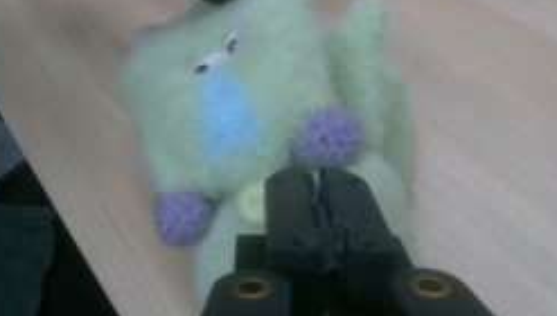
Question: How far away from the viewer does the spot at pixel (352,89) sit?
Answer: around 5.2 inches

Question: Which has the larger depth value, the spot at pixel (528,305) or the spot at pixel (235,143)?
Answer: the spot at pixel (528,305)

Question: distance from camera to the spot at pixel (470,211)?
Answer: around 6.4 inches

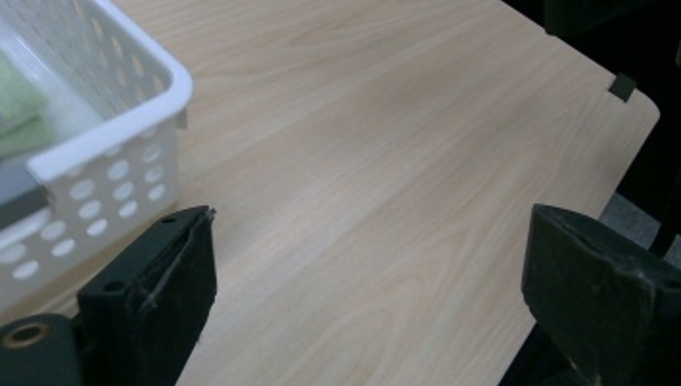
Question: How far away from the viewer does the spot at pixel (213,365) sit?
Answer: around 7.0 inches

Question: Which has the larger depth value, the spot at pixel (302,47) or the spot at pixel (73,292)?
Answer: the spot at pixel (302,47)

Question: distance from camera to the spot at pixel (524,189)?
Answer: around 11.6 inches

